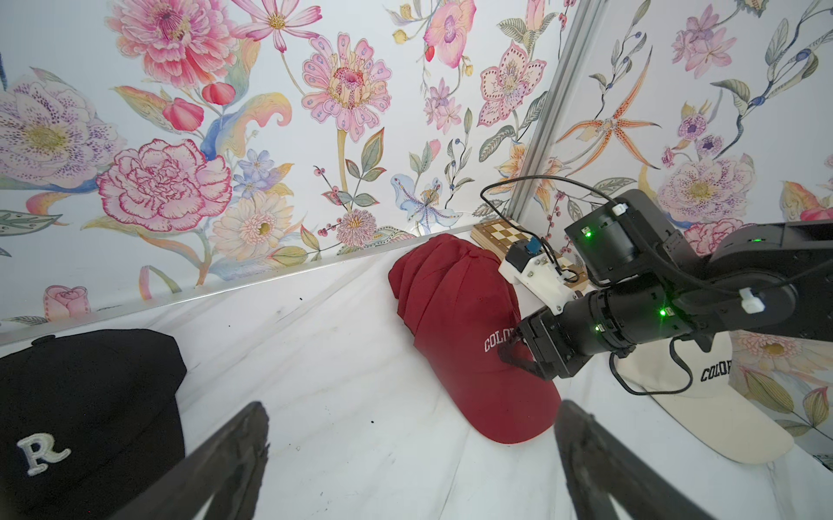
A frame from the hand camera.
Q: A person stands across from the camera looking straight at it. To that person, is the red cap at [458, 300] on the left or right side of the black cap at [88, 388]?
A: left
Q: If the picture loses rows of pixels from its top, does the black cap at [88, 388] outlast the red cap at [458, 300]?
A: yes
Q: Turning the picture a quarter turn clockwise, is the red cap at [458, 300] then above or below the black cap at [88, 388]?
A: below
